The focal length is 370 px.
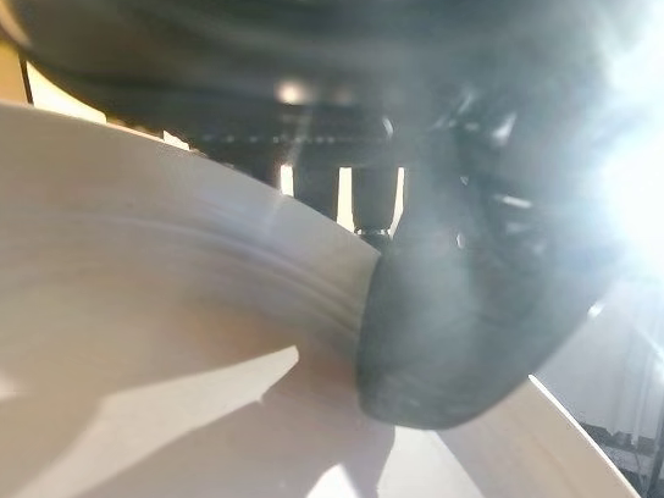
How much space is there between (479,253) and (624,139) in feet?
0.08

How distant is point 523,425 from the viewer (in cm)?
8.1

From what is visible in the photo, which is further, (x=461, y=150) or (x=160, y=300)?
(x=160, y=300)

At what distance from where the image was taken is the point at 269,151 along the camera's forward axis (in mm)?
74

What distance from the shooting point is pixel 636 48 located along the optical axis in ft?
0.16

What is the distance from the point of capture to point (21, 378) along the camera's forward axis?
71mm

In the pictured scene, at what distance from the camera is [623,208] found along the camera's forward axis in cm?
4.8

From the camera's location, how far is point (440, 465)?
3.35 inches

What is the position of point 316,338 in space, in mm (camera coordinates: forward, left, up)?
(88, 4, -22)

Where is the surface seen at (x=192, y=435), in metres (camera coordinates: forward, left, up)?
(0.076, 0.028, -0.038)

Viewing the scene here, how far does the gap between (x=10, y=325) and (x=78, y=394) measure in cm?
1.7

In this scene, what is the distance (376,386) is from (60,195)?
2.81 inches

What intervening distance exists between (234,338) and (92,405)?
0.03 m

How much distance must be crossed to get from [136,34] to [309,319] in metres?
0.06

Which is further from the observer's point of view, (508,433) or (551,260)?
(508,433)

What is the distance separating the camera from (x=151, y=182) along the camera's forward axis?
0.08 metres

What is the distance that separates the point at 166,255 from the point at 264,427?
43mm

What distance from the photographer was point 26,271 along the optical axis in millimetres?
76

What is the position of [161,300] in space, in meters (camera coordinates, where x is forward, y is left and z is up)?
(0.085, 0.037, -0.012)

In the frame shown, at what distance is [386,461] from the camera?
0.270 ft

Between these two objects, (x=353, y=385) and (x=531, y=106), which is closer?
(x=531, y=106)
